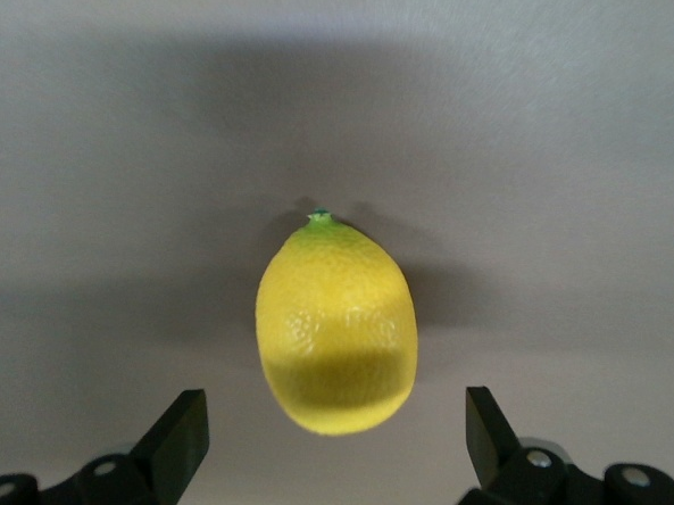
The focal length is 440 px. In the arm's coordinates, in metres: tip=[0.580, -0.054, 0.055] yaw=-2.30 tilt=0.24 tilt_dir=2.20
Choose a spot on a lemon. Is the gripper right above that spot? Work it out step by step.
Lemon: pixel (337, 340)
Spot straight below the gripper: (337, 394)
Gap right in the picture ≈ 0.000 m
Gap up in the picture ≈ 0.021 m
Picture right, in the arm's axes = (cos(yaw), sin(yaw)) = (cos(-2.30), sin(-2.30)) = (-0.666, -0.746)
Picture up, in the arm's axes = (-sin(yaw), cos(yaw)) = (0.746, -0.666)
Move = gap right · picture right + gap up · picture up = 0.000 · (-0.666, -0.746) + 0.021 · (0.746, -0.666) = (0.016, -0.014) m
Goal = tip + move = (0.580, -0.054) + (0.016, -0.014) = (0.596, -0.068) m
Length of the move = √(0.016² + (-0.014)²) = 0.021 m
Lined up (within 0.02 m)? 0.021 ≥ 0.02, so no
